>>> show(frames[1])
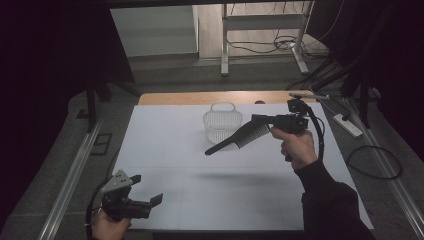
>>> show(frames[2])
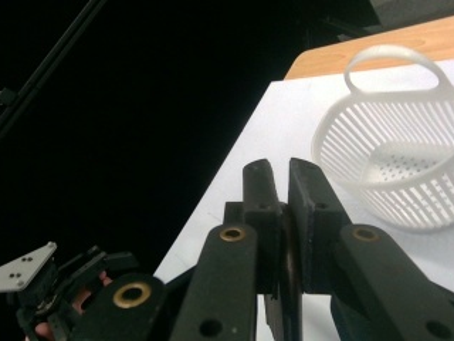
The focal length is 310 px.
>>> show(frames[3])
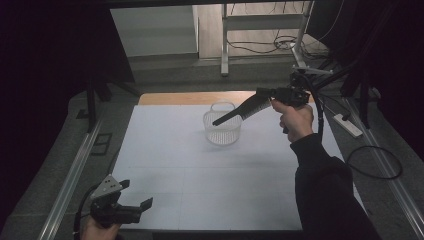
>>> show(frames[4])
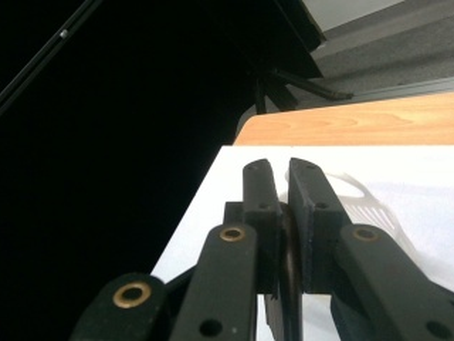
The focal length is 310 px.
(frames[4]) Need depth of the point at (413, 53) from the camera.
Its depth is about 1.294m.

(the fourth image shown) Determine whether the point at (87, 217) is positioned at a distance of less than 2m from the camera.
yes

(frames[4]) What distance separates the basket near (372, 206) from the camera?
The camera is 0.257m from the basket near (372, 206).

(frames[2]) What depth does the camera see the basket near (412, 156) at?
It's 0.311m away.

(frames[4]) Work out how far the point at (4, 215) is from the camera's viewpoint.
Close to 0.958m.

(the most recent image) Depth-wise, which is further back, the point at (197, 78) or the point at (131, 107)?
It's the point at (197, 78).

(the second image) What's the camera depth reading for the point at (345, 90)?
Depth: 0.456m.

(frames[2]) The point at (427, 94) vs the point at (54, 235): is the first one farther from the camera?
no

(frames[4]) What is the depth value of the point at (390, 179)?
Roughly 0.353m from the viewpoint.

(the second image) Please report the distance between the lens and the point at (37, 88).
Estimated at 0.962m.

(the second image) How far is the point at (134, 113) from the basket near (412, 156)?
Straight line: 0.978m.

